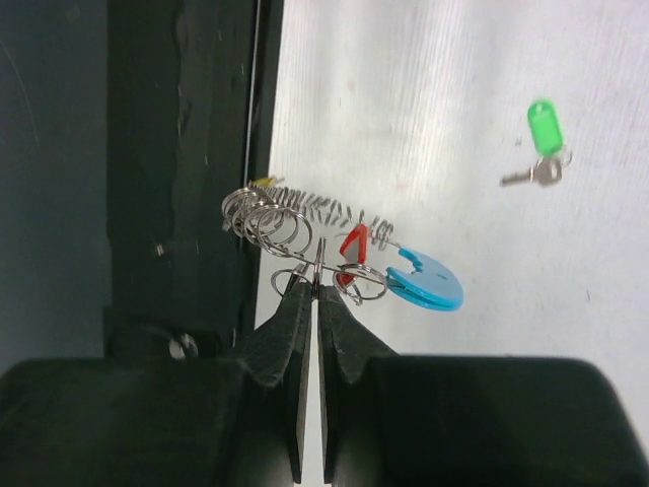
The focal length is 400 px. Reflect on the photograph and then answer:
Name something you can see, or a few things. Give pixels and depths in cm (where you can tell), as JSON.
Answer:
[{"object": "keyring", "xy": [294, 218]}, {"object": "green tag", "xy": [543, 127], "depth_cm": 34.7}]

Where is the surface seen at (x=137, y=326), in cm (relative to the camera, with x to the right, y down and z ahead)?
(-19.5, 8.8, 41.8)

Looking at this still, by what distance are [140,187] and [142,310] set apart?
5.07 inches

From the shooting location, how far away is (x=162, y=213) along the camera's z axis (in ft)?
1.29

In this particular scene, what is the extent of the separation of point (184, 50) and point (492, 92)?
0.913 ft

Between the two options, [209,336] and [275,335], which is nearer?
[275,335]

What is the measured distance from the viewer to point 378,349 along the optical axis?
3.38 inches

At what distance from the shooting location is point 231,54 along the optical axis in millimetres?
360

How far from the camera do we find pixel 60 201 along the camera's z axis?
400mm

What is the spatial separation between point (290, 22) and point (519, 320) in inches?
13.73

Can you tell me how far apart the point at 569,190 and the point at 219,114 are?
327 mm

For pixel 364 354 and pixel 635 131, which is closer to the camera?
pixel 364 354

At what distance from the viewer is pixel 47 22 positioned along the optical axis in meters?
0.37

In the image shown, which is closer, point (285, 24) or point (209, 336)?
point (285, 24)

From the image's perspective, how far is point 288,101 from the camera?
0.36 metres

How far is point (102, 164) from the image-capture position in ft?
1.27

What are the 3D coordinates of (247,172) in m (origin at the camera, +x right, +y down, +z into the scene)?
(-0.071, -0.066, 0.381)

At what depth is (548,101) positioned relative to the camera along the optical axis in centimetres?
34.3
